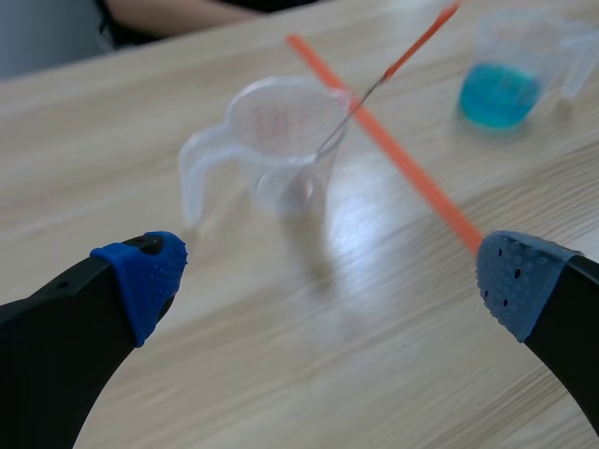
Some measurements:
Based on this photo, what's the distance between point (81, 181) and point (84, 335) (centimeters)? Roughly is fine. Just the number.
31
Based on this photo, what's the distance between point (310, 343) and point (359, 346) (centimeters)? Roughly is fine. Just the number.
4
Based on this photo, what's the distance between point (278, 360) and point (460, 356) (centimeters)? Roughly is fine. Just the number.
13
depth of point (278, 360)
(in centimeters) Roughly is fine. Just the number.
26
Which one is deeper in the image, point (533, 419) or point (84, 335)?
point (533, 419)
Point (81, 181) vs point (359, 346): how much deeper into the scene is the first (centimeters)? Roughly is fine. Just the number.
8
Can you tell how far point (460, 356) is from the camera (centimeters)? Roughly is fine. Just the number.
26
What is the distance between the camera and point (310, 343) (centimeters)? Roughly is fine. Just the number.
26
